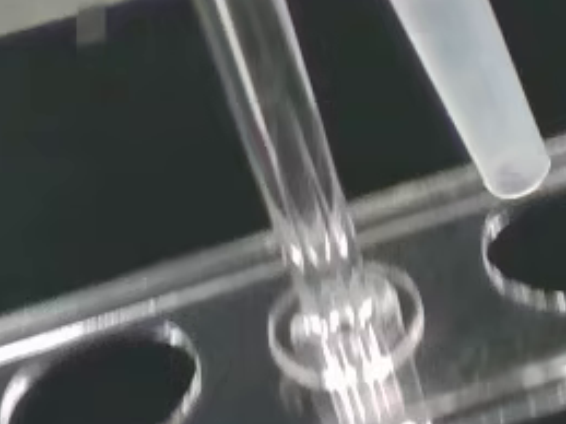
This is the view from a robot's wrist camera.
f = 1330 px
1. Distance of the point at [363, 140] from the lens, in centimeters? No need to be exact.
66 centimetres
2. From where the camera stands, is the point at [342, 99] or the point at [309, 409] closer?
the point at [309, 409]
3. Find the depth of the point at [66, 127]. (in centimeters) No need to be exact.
75 centimetres
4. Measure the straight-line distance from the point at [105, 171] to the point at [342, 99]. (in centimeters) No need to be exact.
13 centimetres
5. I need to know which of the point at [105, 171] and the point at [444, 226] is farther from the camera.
the point at [105, 171]
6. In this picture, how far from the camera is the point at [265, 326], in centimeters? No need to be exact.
30 centimetres
